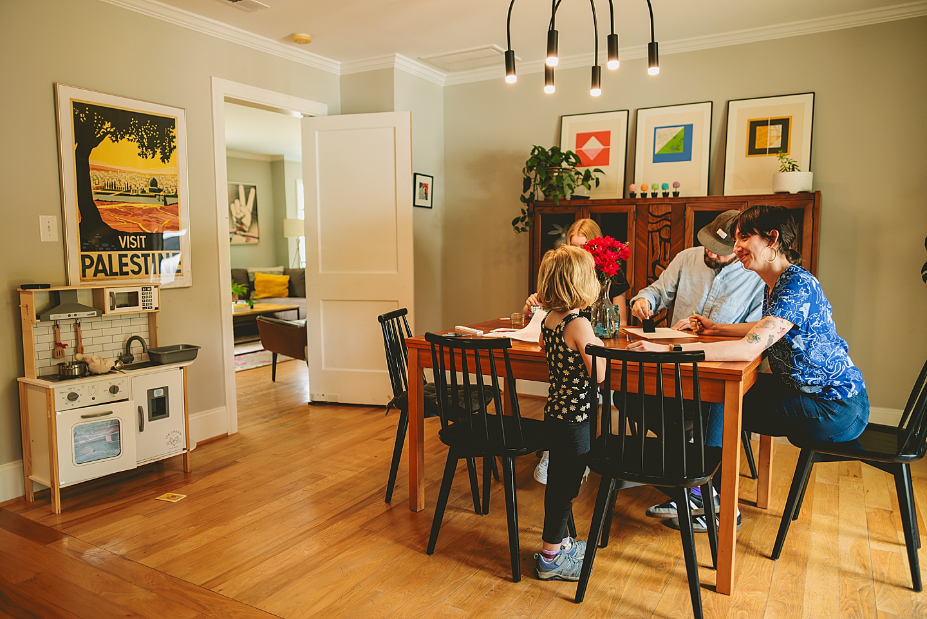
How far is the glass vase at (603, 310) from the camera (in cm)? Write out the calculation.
Edge pixels: (602, 285), (615, 336)
Physical size ≈ 22.6 cm
Apparent size = √((615 − 602)² + (336 − 285)²) = 53 px
Focal length ≈ 620 px
Depth = focal length × physical size ÷ apparent size = 620 × 22.6 ÷ 53 = 264.4 cm
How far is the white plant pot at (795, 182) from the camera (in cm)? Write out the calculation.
Edge pixels: (772, 182), (812, 182)
Physical size ≈ 24.6 cm
Apparent size = 812 − 772 = 40 px
Depth = focal length × physical size ÷ apparent size = 620 × 24.6 ÷ 40 = 381.3 cm
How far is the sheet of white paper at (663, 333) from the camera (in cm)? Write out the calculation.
Edge pixels: (622, 332), (695, 334)
Physical size ≈ 31.1 cm
Apparent size = √((695 − 622)² + (334 − 332)²) = 73 px
Depth = focal length × physical size ÷ apparent size = 620 × 31.1 ÷ 73 = 264.1 cm
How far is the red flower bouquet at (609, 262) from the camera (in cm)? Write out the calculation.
Edge pixels: (591, 239), (611, 279)
Physical size ≈ 18.4 cm
Apparent size = √((611 − 591)² + (279 − 239)²) = 45 px
Depth = focal length × physical size ÷ apparent size = 620 × 18.4 ÷ 45 = 253.5 cm
